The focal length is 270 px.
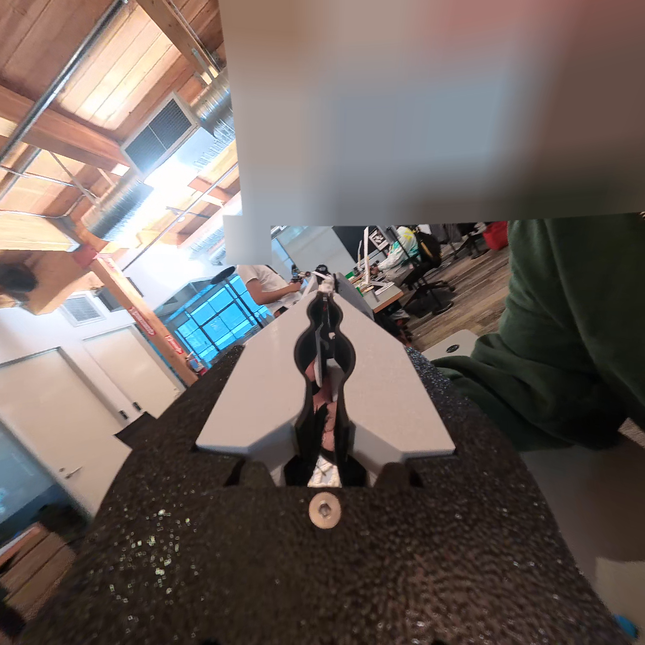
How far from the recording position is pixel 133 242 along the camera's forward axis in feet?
13.561

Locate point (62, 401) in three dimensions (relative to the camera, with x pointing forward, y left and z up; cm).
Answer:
(342.1, 328.0, -100.4)

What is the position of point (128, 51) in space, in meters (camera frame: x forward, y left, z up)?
(2.202, 1.576, 2.205)

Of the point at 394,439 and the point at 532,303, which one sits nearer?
the point at 394,439

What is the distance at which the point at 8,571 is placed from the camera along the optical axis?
241.2 centimetres

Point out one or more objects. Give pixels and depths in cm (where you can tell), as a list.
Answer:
- green jacket sleeve (558, 349): 27.0 cm
- blue brick (625, 625)
- grey table (575, 506): 26.7 cm

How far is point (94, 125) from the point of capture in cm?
256.5

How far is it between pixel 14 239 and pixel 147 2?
247.0cm

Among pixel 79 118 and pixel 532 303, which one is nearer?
pixel 532 303

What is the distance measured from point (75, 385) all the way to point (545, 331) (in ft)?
16.277

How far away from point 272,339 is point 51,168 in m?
3.996

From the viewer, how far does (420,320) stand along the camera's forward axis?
312.4 cm

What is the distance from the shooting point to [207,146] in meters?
2.411

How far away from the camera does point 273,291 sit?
7.168 feet

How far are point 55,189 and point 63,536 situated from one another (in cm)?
363.0

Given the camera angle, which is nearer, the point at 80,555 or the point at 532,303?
the point at 80,555

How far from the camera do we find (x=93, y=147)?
7.897ft

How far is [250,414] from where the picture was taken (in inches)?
2.82
